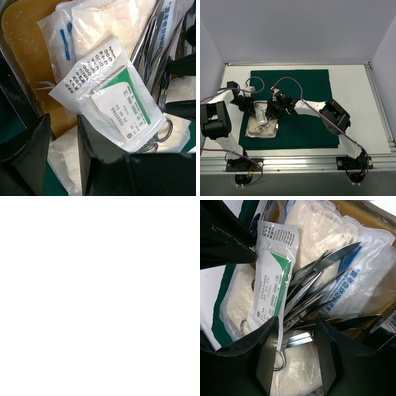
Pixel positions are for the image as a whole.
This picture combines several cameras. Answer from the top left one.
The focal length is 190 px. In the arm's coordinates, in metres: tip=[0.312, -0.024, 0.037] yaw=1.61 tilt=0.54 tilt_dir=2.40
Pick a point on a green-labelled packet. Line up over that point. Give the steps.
Green-labelled packet: pixel (119, 99)
Going straight down, the gripper lands at: (57, 107)
Gap right in the picture: about 0.045 m
Gap up in the picture: about 0.012 m
Picture right, in the arm's axes = (cos(yaw), sin(yaw)) = (cos(1.61), sin(1.61)) = (-0.039, 0.999)
Picture up, in the arm's axes = (-sin(yaw), cos(yaw)) = (-0.999, -0.039)
Move = gap right * picture right + gap up * picture up = 0.045 * (-0.039, 0.999) + 0.012 * (-0.999, -0.039) = (-0.014, 0.044) m
Target = tip + move = (0.312, -0.024) + (-0.014, 0.044) = (0.298, 0.020) m
Distance to move = sqrt((-0.014)^2 + 0.044^2) = 0.046 m
Lined up before moving (within 0.02 m)? 0.046 >= 0.02, so no
